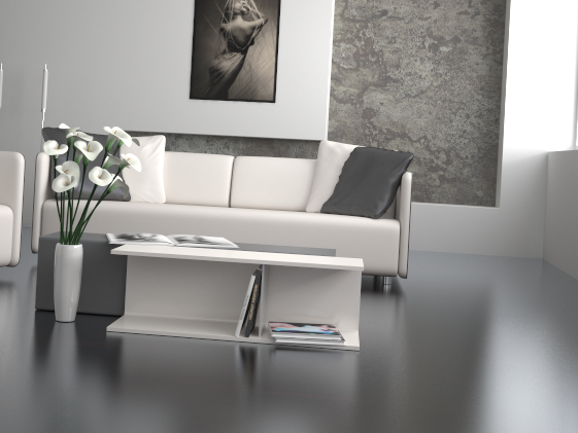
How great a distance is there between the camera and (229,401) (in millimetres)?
2633

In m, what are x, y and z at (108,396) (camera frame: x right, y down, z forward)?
(-0.51, 0.51, 2.60)

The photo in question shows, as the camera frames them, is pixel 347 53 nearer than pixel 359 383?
No

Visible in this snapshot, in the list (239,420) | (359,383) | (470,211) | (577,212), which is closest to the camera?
(239,420)

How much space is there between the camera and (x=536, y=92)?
7.44m

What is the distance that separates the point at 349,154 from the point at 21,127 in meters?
3.48

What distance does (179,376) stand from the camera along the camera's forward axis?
2877 millimetres

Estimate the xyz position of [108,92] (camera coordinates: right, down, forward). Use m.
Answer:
(-1.57, -1.09, 7.79)

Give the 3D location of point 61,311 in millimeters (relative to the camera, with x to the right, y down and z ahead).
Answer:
(-912, 378, 3618)

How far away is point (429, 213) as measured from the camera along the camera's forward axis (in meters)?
7.58

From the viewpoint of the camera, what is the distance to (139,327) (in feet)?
11.6

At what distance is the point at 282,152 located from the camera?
7953 millimetres

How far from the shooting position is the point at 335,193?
18.4 feet

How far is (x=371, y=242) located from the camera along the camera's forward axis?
5254 millimetres

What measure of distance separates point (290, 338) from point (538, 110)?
468cm

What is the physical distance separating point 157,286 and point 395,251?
6.17 feet

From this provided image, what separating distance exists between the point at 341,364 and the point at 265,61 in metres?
4.81

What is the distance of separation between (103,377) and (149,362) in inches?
10.4

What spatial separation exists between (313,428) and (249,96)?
5.48m

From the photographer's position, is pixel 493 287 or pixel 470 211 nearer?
pixel 493 287

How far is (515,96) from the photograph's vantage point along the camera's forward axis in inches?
293

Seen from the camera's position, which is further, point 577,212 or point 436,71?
point 436,71

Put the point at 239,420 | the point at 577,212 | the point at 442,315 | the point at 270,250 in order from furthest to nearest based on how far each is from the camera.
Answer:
the point at 577,212 → the point at 442,315 → the point at 270,250 → the point at 239,420
